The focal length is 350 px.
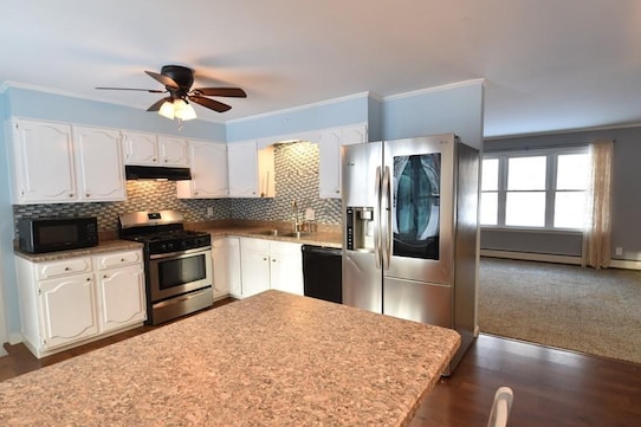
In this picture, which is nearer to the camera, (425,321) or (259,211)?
(425,321)

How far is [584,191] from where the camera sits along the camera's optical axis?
240 inches

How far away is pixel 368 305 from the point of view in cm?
304

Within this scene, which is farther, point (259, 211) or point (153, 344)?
point (259, 211)

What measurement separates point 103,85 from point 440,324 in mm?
3532

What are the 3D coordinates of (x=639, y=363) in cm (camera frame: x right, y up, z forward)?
(261, -123, 285)

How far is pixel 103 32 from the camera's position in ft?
6.89

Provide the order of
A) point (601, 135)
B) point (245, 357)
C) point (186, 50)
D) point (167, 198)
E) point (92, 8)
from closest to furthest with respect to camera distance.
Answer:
point (245, 357) → point (92, 8) → point (186, 50) → point (167, 198) → point (601, 135)

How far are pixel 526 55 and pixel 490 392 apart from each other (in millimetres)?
2446

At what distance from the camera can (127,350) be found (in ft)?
3.77

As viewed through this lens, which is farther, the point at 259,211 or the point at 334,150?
the point at 259,211

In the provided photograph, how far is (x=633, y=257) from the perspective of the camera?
5778mm

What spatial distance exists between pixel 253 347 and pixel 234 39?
6.22 feet

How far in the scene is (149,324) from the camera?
3683 mm

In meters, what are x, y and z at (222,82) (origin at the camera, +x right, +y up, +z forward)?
(-0.84, 1.12, 3.02)

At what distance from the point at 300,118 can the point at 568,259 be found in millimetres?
5502

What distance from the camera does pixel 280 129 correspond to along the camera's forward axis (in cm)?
418

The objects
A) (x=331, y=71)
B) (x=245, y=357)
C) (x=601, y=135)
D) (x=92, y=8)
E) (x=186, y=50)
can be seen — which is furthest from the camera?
(x=601, y=135)

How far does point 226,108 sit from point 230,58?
1.55 feet

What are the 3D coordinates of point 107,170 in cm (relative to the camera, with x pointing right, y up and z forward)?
(-218, 43, 359)

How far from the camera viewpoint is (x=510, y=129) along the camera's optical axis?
5.82m

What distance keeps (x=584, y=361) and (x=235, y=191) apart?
4.07 m

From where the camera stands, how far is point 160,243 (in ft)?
11.9
